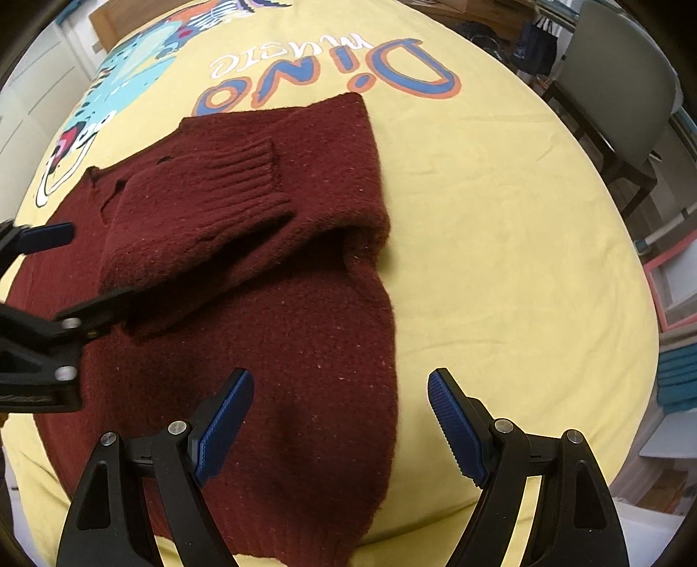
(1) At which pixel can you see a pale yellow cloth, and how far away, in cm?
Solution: (479, 175), 19.9 centimeters
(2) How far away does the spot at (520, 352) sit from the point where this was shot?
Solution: 16.2 centimeters
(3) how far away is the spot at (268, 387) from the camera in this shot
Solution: 15.7 centimeters
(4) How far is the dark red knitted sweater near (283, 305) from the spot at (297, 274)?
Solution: 2.3 centimeters
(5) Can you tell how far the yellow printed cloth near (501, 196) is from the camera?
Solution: 19.3 centimeters
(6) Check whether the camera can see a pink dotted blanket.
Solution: nope
